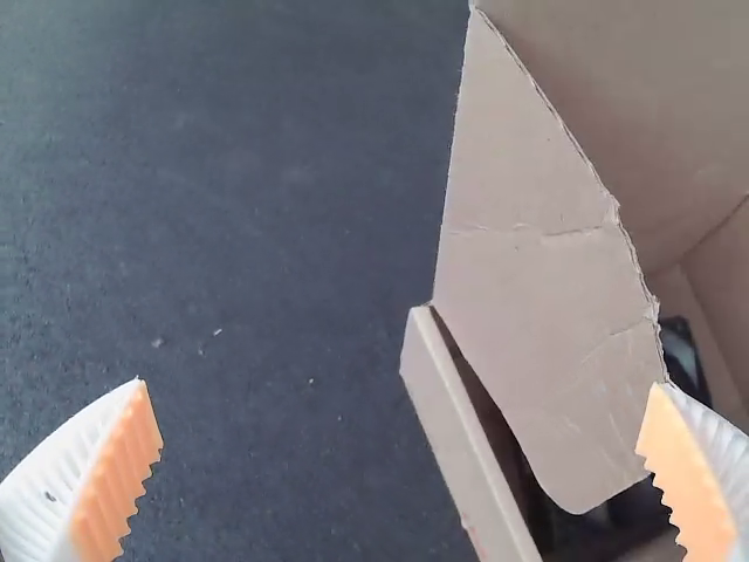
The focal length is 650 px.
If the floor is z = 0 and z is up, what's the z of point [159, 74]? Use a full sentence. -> Point [159, 74] is 0.000 m above the floor.
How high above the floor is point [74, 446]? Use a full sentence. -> Measured up from the floor, point [74, 446] is at 0.186 m.
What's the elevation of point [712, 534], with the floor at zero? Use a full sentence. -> Measured up from the floor, point [712, 534] is at 0.198 m.
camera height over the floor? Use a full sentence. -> The lens's height over the floor is 0.291 m.
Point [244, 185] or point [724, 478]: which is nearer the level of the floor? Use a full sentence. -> The one that's lower is point [244, 185].
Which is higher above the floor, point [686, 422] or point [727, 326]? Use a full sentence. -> Of point [686, 422] and point [727, 326], point [686, 422] is higher.
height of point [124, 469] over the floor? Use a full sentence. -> Point [124, 469] is 0.178 m above the floor.
